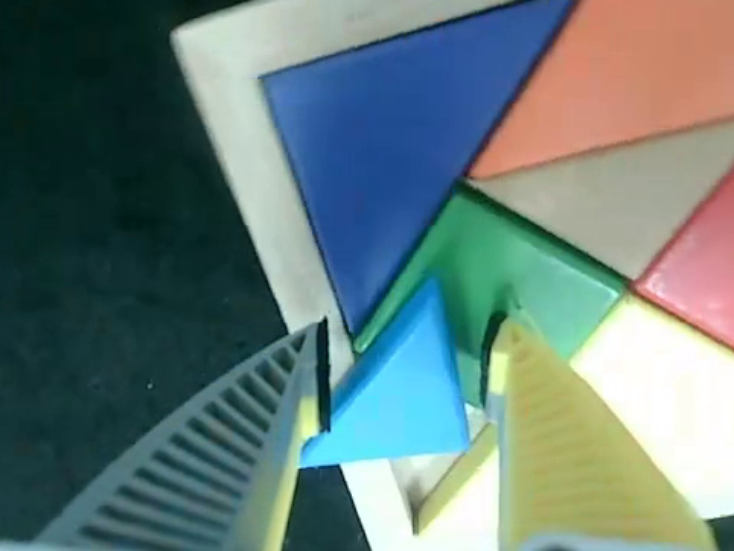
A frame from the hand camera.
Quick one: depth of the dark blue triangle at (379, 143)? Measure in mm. approx. 111 millimetres
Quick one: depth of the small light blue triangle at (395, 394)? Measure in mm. approx. 126 millimetres
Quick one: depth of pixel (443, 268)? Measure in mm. approx. 120 millimetres
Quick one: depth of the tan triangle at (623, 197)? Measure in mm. approx. 113 millimetres
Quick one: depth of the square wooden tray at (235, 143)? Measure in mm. approx. 110 millimetres
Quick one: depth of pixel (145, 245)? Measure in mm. approx. 123 millimetres
